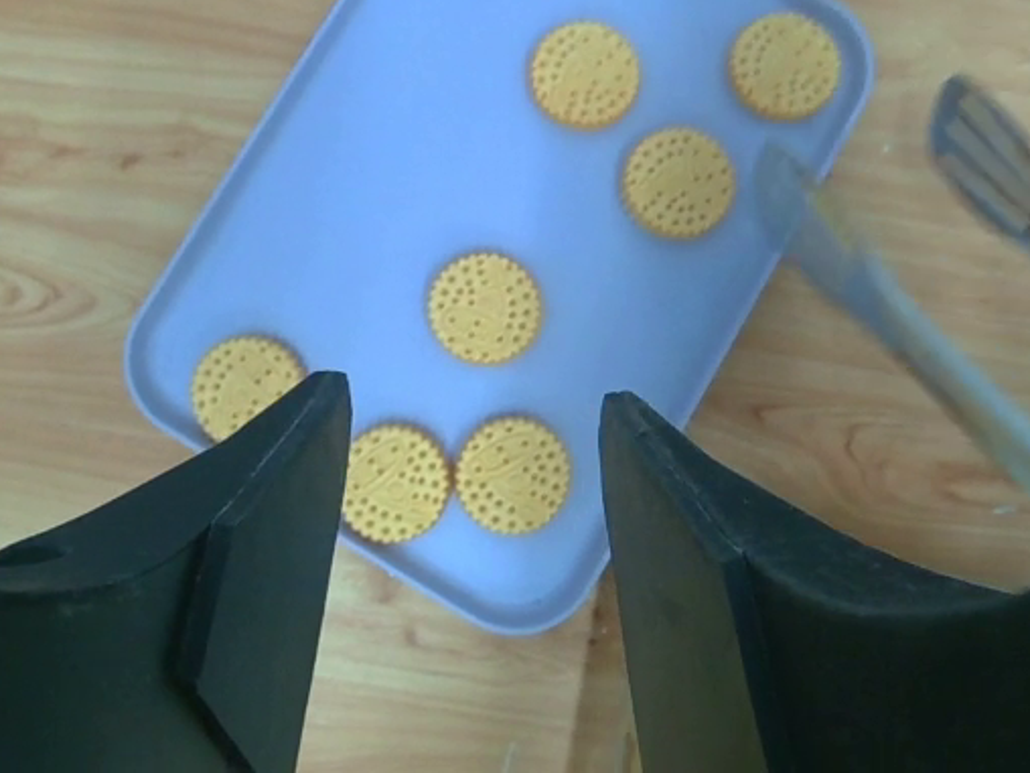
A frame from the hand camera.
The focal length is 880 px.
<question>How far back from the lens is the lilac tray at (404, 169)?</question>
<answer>39 centimeters.</answer>
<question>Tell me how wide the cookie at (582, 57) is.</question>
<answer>5 centimeters.</answer>
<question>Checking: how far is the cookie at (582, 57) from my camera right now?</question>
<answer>39 centimeters.</answer>
